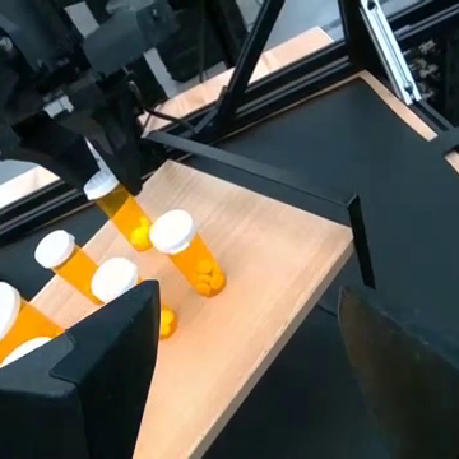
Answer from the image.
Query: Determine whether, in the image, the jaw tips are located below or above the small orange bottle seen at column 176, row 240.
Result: Below
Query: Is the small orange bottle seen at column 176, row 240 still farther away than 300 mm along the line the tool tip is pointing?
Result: No
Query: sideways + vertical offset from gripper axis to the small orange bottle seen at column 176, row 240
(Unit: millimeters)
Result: Left by 29 mm, down by 25 mm
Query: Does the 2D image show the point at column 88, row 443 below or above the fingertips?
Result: Below
